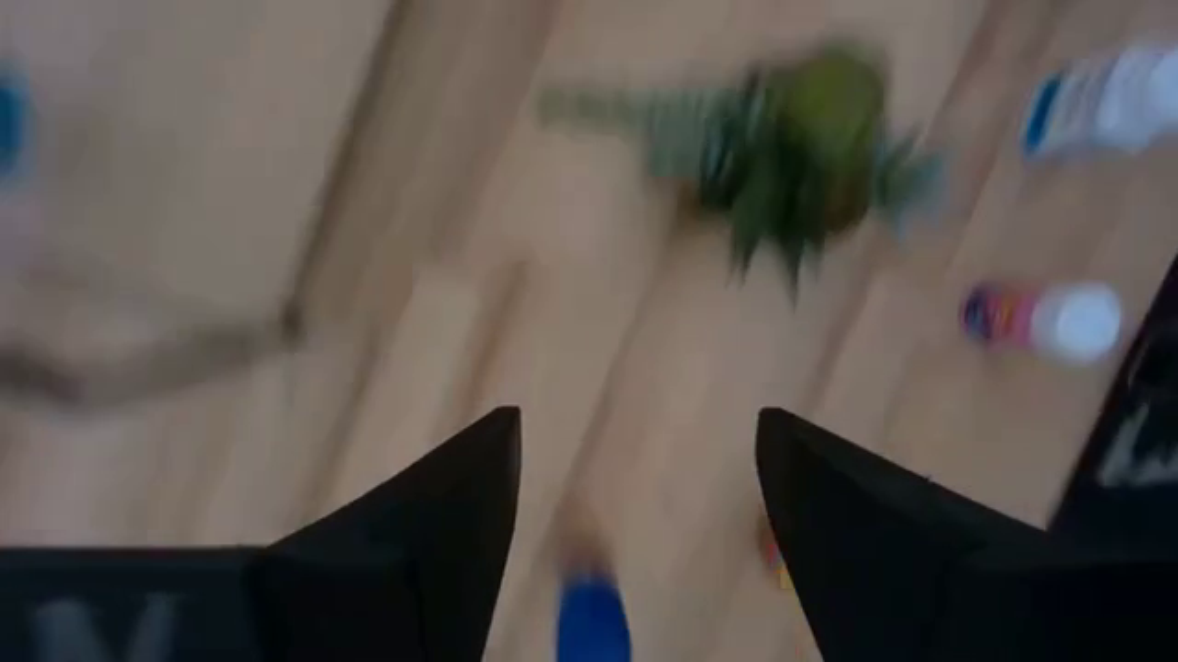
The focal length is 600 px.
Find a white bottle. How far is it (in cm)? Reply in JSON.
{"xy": [1107, 102], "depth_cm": 32.6}
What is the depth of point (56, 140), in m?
0.295
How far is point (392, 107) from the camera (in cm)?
35.2
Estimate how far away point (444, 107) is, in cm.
35.4
